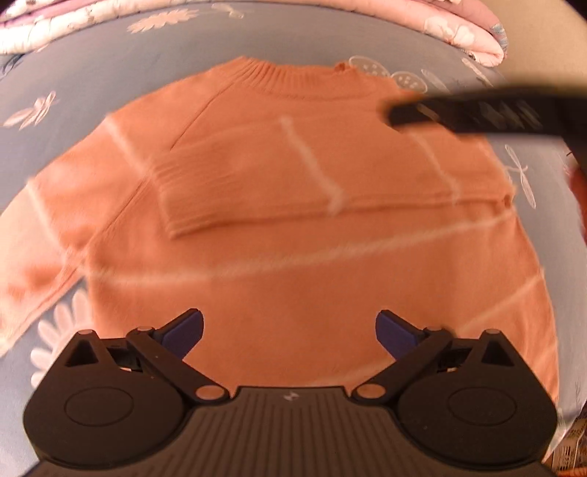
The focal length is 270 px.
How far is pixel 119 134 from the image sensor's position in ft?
0.67

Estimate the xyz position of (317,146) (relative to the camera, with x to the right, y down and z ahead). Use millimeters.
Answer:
(23, -86, 220)

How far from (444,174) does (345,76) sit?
0.599ft

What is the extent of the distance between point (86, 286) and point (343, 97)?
32.5 centimetres

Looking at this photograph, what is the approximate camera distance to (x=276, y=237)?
0.20 m

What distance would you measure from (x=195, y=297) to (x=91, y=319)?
0.09 meters

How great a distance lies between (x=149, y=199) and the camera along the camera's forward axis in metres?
0.19

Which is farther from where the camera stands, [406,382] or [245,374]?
[245,374]

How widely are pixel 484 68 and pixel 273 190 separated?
2.981ft

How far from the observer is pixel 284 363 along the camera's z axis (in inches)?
6.63

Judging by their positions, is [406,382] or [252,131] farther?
[252,131]

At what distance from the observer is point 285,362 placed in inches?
6.64

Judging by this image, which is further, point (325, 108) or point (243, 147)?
point (325, 108)

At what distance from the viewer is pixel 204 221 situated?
19.1cm

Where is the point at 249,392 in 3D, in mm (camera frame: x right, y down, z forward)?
(-10, 35, 60)

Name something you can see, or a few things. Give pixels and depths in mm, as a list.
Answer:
- orange knit sweater (279,235): 201 mm
- blue flowered bedsheet (110,84): 263 mm

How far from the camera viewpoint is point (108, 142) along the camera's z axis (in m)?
0.20

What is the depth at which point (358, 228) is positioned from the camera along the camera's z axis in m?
0.21
